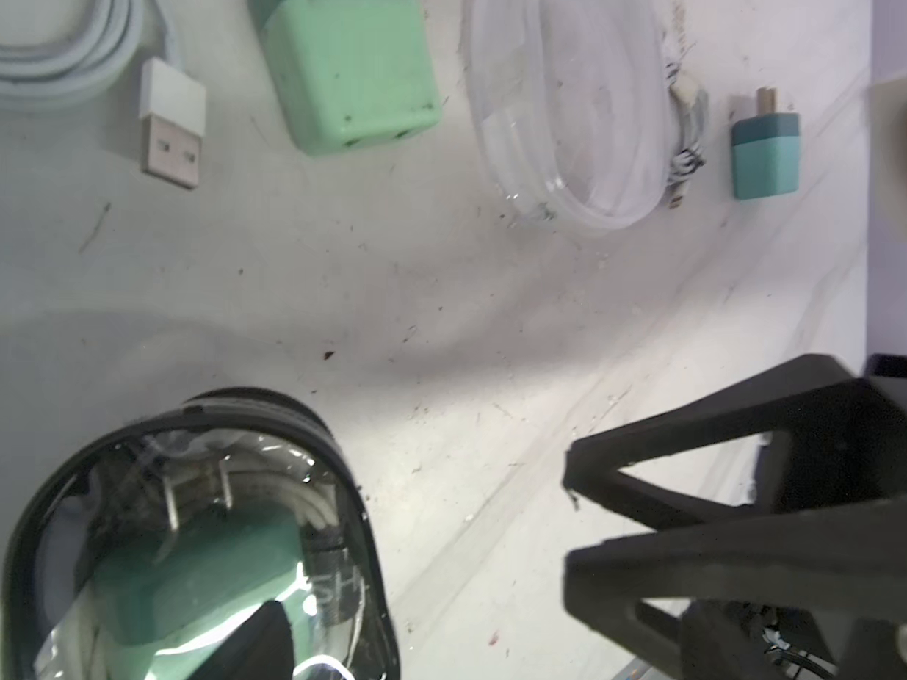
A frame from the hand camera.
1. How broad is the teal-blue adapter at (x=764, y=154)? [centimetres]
Somewhere near 4.3 centimetres.
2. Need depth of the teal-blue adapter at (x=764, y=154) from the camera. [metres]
0.304 metres or so.
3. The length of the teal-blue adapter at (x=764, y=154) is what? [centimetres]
Best guess, 6.5 centimetres.
